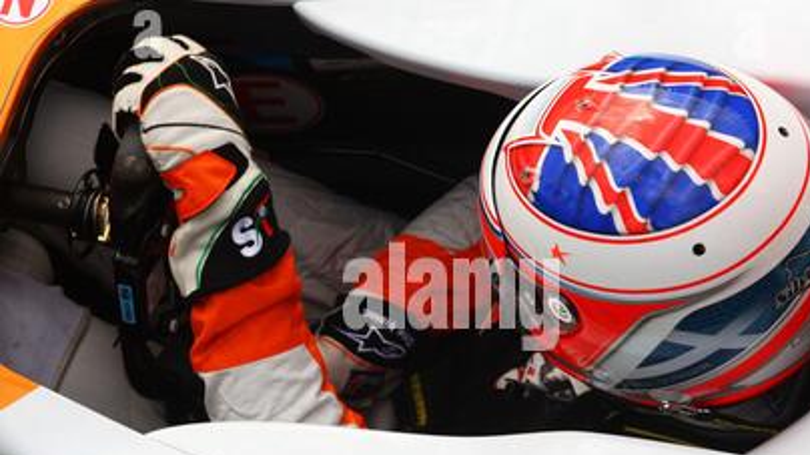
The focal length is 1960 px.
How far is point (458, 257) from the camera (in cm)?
181.0
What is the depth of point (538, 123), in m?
1.59
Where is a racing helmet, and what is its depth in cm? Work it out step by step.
Position in the image: (668, 227)
Opposite edges: (532, 95), (804, 363)
Apparent size = √((804 - 532)² + (363 - 95)²) = 382 px
Real size ≈ 30.2 cm
Distance = focal length × real size / apparent size = 1960 × 30.2 / 382 = 155.0 cm
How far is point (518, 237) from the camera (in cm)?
157.8
